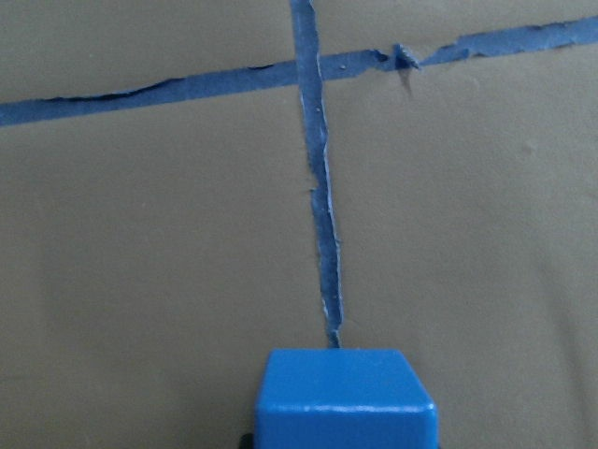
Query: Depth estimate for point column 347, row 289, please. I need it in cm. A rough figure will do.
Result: 17 cm
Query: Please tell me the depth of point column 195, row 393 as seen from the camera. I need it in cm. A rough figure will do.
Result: 18 cm
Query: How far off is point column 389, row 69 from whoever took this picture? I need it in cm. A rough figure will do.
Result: 17 cm
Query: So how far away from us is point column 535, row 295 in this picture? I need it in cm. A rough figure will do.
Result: 16 cm
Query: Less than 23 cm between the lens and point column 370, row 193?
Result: yep
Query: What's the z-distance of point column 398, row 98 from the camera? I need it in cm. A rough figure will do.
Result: 17 cm
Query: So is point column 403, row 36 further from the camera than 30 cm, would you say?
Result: nope
